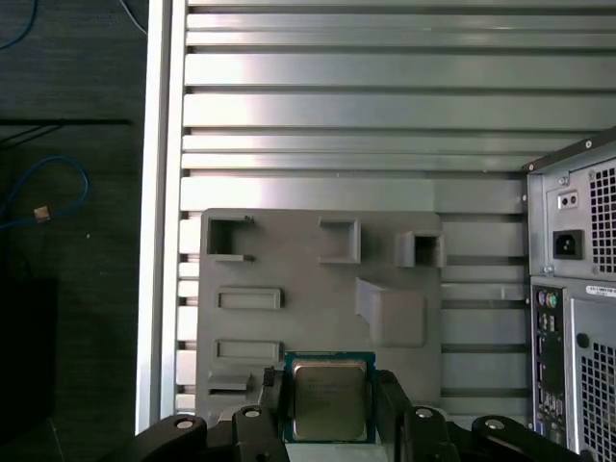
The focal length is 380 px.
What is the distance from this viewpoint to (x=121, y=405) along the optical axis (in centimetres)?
117.5

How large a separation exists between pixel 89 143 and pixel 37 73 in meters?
0.303

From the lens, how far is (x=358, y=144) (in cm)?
35.6

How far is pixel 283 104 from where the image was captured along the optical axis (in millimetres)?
358

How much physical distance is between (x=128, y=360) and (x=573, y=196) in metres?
1.244

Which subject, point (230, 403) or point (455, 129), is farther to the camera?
point (455, 129)

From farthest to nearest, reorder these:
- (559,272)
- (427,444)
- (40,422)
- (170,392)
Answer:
(40,422) → (170,392) → (559,272) → (427,444)

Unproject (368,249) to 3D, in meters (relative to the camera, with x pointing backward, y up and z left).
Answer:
(-0.344, -0.013, -0.054)

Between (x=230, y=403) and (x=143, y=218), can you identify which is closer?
(x=230, y=403)

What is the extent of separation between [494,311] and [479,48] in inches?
9.77

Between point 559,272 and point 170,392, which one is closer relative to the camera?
point 559,272

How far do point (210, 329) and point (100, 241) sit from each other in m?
1.044

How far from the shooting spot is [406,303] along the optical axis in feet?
0.665

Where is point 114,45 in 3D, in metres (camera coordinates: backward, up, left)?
(-1.247, 0.629, 0.644)

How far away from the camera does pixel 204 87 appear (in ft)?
1.186

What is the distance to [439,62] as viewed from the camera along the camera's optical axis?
14.13 inches

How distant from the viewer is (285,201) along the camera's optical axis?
352 millimetres

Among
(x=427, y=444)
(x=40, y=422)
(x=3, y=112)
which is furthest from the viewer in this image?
(x=3, y=112)

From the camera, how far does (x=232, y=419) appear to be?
0.110m

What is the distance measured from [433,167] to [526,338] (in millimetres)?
177

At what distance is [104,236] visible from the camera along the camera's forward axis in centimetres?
120.9

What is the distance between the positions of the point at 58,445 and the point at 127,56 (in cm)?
125.9

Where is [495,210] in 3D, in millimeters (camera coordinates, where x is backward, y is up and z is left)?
(-350, 23, -173)
